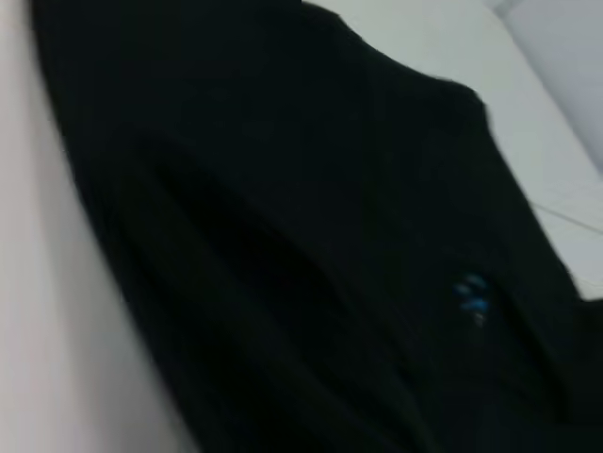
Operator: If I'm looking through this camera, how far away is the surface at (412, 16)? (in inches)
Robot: 28.1in.
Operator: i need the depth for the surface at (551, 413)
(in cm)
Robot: 38.2cm.
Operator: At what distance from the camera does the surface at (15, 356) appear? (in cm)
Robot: 18.7cm.
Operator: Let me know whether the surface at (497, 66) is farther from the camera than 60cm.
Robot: Yes.
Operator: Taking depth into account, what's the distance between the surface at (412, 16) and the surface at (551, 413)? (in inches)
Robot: 20.0in.
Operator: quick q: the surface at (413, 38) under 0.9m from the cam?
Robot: Yes.
